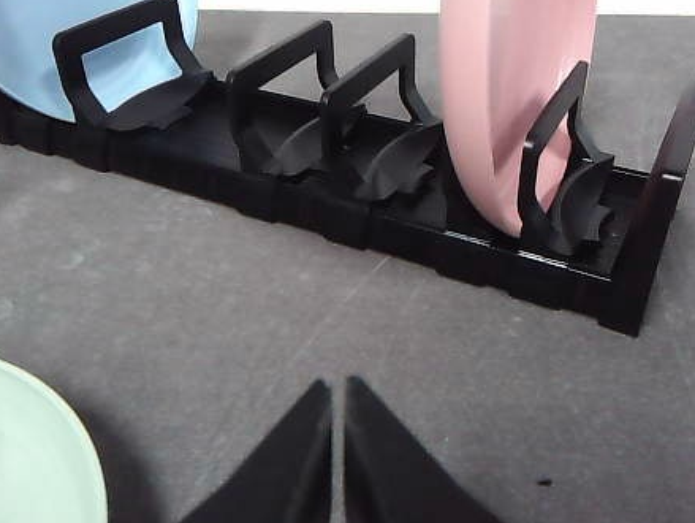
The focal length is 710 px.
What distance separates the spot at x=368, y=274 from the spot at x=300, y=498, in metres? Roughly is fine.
0.27 m.
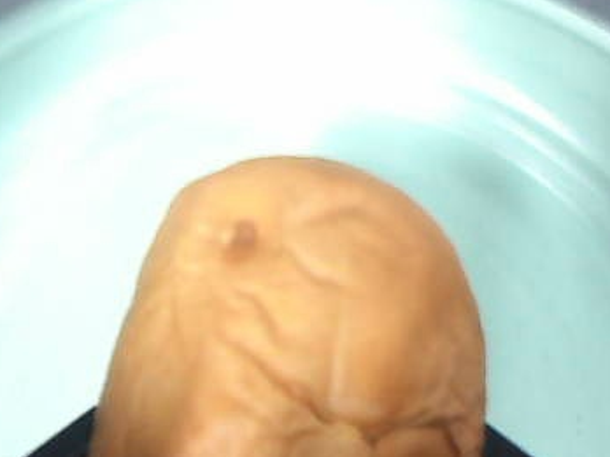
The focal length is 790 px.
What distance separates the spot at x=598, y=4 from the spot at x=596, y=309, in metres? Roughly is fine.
0.07 m.
